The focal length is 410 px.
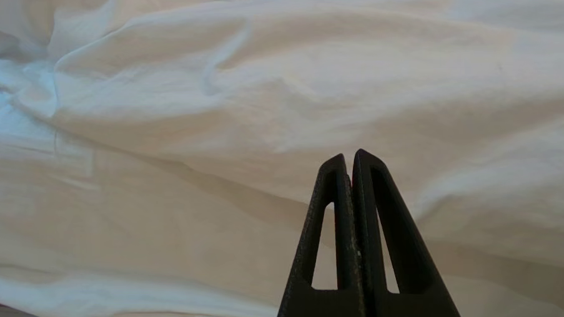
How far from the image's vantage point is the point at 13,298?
54.4cm

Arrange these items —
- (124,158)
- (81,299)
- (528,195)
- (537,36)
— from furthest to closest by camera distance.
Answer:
(81,299) → (124,158) → (537,36) → (528,195)

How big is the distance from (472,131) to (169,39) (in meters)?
0.252

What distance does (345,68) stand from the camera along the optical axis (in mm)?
308

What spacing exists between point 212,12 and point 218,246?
9.25 inches

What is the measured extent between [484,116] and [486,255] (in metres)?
0.141

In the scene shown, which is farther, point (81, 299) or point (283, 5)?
point (81, 299)

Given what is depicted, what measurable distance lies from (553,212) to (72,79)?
41.6cm

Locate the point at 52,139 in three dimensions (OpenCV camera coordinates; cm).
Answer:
(-23.1, -1.9, 43.1)

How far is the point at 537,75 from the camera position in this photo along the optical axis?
0.277m

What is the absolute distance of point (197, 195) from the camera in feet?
1.345

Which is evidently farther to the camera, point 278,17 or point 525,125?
point 278,17

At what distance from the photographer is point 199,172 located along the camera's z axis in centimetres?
39.2

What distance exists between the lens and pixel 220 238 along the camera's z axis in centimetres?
43.4

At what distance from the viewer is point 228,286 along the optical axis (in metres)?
0.468

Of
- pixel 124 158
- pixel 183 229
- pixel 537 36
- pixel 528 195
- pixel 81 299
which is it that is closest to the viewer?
pixel 528 195

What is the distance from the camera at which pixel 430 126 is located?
0.931 feet

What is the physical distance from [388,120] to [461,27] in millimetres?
108

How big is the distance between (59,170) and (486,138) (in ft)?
1.354

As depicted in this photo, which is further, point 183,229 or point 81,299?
point 81,299

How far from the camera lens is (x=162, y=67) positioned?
1.166ft

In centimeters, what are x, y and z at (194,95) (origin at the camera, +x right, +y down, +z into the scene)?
(-6.9, -5.0, 33.4)

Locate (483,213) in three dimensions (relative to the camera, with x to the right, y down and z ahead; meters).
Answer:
(0.148, 0.040, 0.282)
